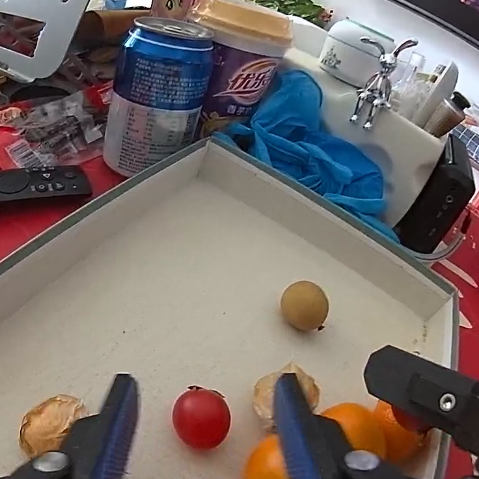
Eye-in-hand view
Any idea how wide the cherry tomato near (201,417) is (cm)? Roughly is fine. 2
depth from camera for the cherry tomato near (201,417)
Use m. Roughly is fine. 0.15
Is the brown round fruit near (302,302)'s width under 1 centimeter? nope
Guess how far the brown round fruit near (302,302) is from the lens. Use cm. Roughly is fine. 20
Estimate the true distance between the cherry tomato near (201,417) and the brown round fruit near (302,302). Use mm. 87
